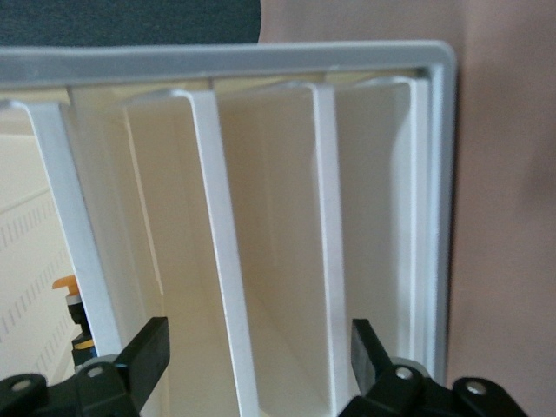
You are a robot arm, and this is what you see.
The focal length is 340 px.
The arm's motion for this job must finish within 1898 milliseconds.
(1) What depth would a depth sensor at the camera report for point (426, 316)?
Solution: 24.9 centimetres
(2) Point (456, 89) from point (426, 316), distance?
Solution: 16.0 centimetres
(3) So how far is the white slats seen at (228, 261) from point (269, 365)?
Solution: 20.6 centimetres
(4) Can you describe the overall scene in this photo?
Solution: A pale plastic container or rack with a grey rim and several upright white dividers fills most of the view, next to a plain brownish surface. Two black gripper fingers reach in from the bottom edge. At the left, a small black object with an orange top sits inside the container.
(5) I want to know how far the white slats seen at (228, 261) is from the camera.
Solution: 17.3 centimetres
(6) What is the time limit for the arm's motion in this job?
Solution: The arm's motion must finish within 1898 milliseconds.
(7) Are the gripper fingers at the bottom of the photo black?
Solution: Yes, they are black.
